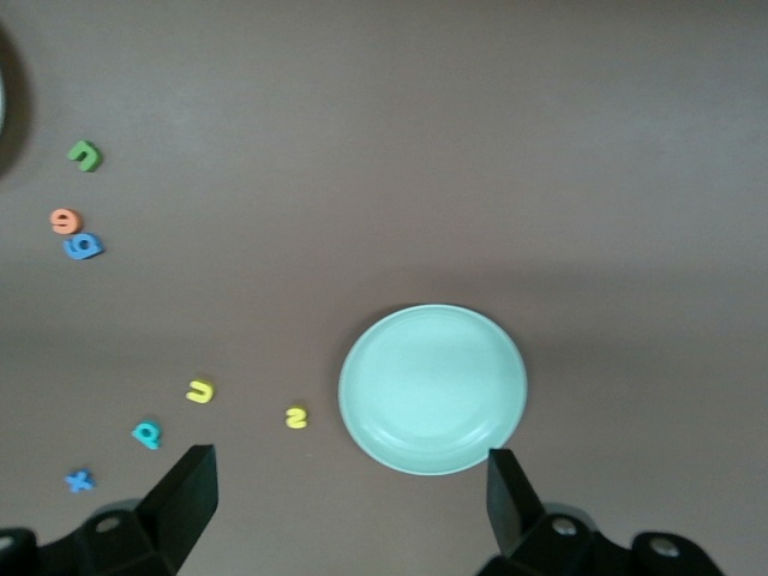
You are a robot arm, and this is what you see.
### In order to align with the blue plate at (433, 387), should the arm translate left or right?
right

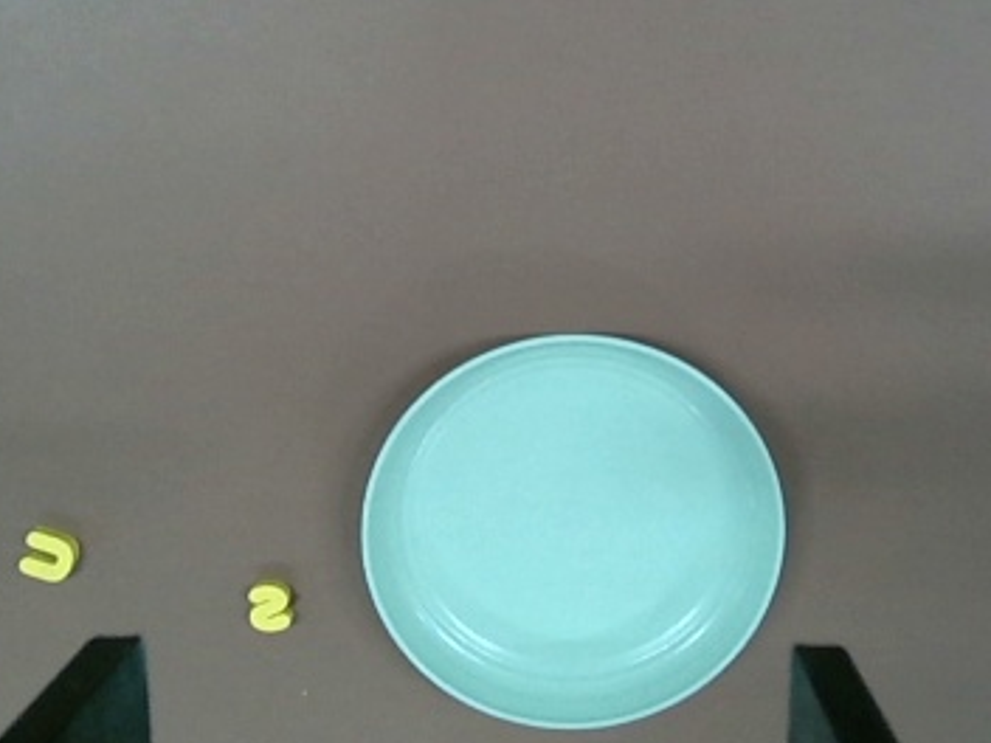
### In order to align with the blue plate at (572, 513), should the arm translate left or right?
right

